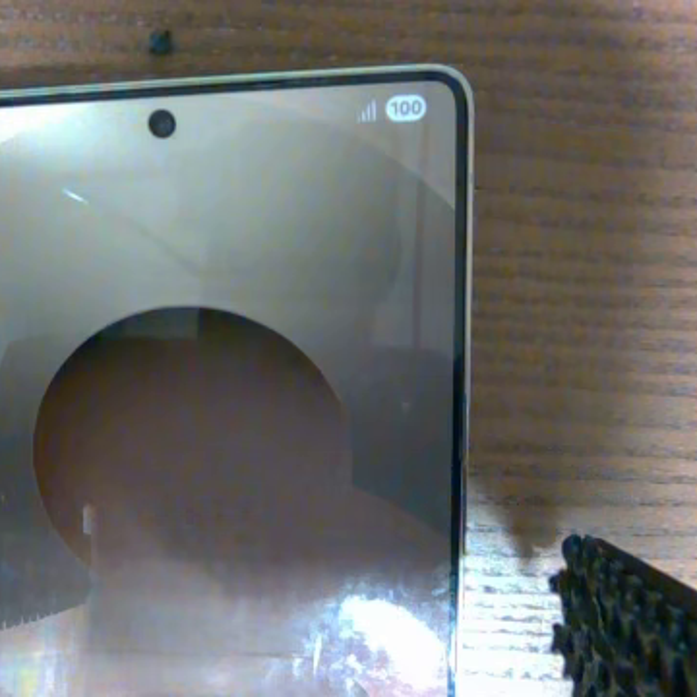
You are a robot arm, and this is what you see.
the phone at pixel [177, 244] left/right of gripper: left
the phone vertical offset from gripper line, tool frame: up 48 mm
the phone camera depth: 83 mm
